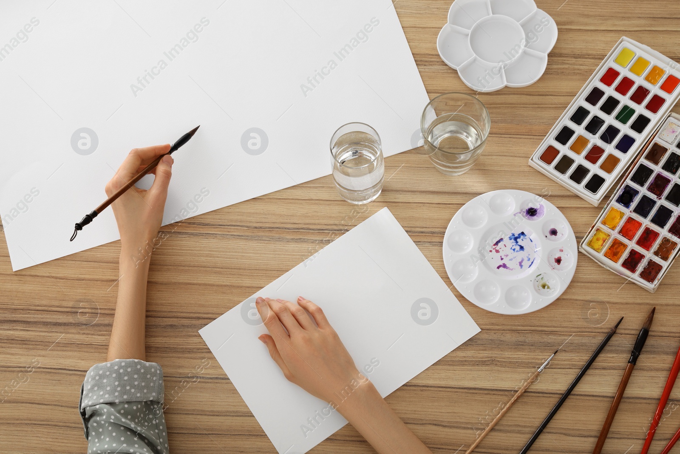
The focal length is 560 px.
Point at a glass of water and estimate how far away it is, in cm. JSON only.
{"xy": [454, 131], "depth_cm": 73.7}
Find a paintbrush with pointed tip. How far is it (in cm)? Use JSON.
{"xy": [132, 183], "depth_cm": 71.6}
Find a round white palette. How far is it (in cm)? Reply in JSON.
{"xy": [510, 252], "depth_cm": 71.5}
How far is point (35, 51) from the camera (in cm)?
80.2
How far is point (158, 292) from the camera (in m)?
0.731
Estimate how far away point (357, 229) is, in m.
0.728
